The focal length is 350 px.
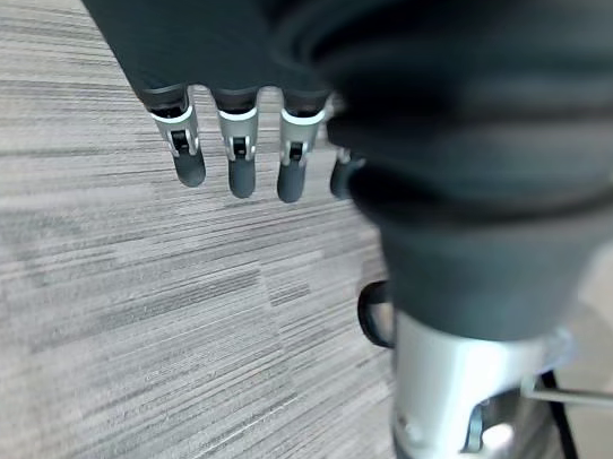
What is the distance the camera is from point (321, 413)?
0.686 meters

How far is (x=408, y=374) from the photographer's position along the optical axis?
95 millimetres

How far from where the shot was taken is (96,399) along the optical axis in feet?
1.591

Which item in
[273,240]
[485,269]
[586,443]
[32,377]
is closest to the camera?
[485,269]

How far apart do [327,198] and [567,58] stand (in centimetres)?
75.1

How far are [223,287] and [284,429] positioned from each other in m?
0.286

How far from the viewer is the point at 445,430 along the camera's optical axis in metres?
0.097

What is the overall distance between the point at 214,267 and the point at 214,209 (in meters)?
0.105

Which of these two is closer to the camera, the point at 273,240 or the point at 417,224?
the point at 417,224

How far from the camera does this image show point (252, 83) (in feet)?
0.318

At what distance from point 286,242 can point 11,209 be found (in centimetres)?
43.5

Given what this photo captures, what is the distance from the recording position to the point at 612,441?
109.4cm

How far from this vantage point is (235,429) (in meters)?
0.587

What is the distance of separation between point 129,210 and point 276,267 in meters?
0.279

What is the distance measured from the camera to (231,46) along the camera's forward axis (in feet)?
0.273

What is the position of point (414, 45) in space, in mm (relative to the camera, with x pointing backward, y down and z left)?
(-51, -26, -15)

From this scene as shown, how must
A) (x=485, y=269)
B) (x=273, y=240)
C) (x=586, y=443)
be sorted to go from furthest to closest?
(x=586, y=443)
(x=273, y=240)
(x=485, y=269)

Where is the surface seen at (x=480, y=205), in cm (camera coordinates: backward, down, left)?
(-5.7, -0.4, -2.8)

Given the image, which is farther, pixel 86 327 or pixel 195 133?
pixel 86 327

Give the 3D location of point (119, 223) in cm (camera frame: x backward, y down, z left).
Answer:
(-54.4, -0.9, 29.1)

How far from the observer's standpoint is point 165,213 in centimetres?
58.6

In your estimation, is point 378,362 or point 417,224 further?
point 378,362

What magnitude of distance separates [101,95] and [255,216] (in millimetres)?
314
